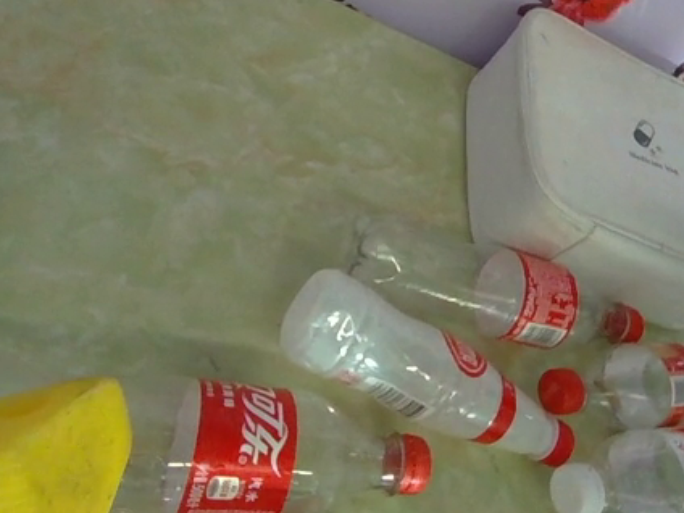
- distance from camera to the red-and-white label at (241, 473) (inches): 10.8
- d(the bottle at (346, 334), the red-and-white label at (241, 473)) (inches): 3.4
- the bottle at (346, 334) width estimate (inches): 2.0
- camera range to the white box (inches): 19.2
